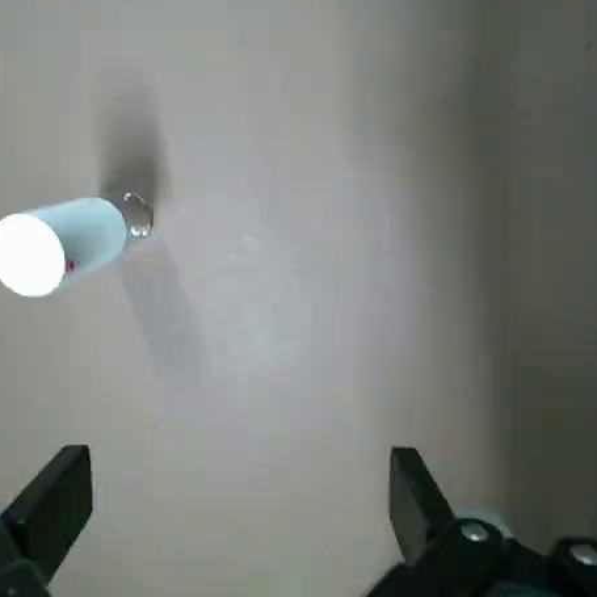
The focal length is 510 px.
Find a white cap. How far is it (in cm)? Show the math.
Position in the image: (25, 248)
Edge pixels: (26, 214), (26, 295)
Size in the image = 295 - 214 = 81 px
True size ≈ 6.0 cm
Distance = focal length * true size / size in the image = 510 * 6.0 / 81 = 37.8 cm
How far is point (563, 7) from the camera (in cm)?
43.0
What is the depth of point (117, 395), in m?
0.595
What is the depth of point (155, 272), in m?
0.545
